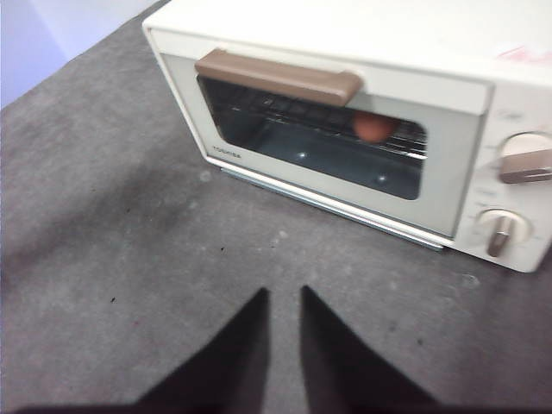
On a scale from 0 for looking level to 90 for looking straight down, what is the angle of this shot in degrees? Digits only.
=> 50
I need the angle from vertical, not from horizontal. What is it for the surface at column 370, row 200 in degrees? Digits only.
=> 2
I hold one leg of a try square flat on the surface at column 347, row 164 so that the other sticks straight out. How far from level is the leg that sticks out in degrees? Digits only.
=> 89
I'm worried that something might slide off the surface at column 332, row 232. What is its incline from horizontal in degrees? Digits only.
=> 0
